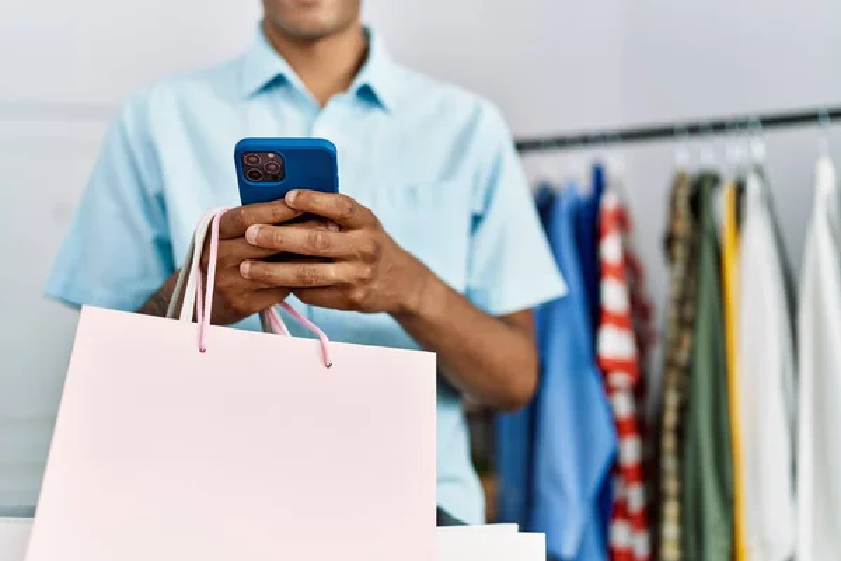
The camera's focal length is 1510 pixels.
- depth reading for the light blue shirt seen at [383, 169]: 1.6 m
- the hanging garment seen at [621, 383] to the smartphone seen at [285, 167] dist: 1.1 m
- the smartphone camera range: 1.4 m
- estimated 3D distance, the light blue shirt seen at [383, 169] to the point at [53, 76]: 0.5 m
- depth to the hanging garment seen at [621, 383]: 2.3 m
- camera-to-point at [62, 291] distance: 1.7 m
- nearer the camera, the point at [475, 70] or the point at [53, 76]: the point at [53, 76]
